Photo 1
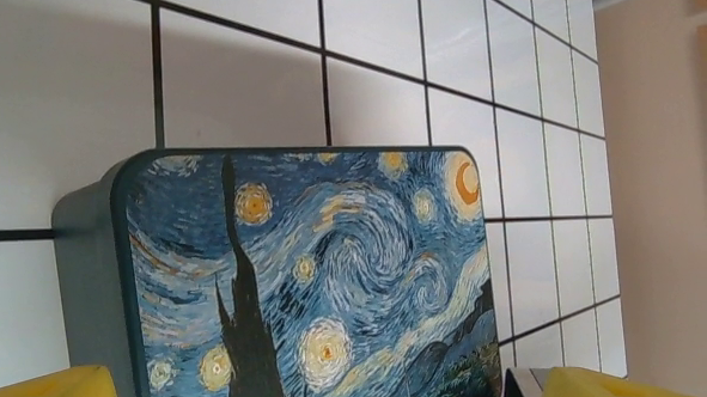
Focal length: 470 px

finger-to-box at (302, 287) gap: 58mm.
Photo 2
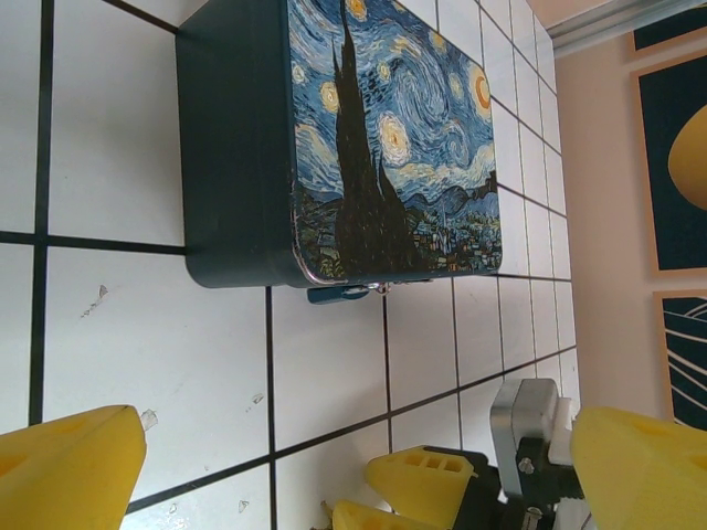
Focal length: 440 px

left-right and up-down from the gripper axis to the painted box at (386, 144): 13mm to the right and 37mm up.
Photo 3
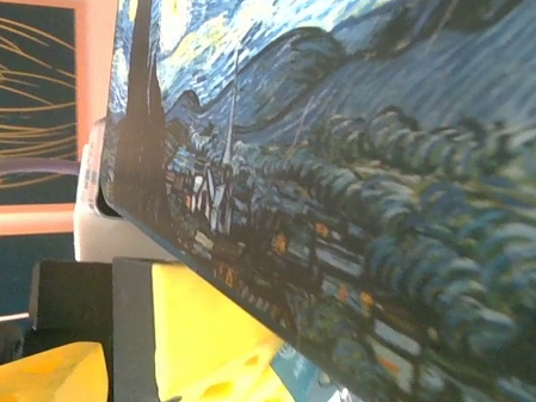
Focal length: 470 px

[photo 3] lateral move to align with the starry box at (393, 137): 18mm to the right.
